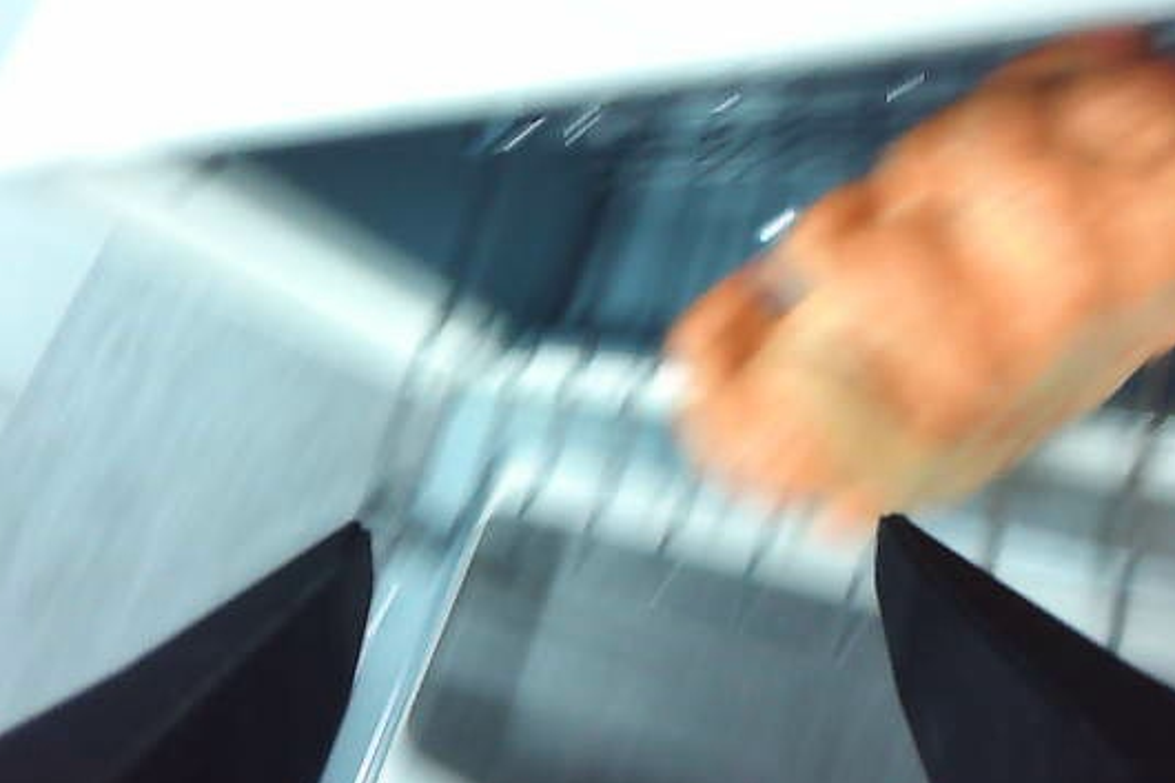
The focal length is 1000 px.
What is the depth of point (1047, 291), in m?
0.15
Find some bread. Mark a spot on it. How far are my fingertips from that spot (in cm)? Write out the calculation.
Where the fingertips would meet: pixel (626, 551), depth ≈ 12.3 cm
Bread: pixel (978, 304), depth ≈ 15.4 cm
Ahead = object depth − fingertip depth = 15.4 − 12.3 = 3.1 cm
Right of the fingertips ≈ 5.4 cm
Down from the fingertips ≈ -3.1 cm
Distance = √(ahead² + right² + down²) = √(3.1² + 5.4² + (-3.1)²) = 7.0 cm
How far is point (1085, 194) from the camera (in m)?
0.14
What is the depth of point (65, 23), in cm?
22.3
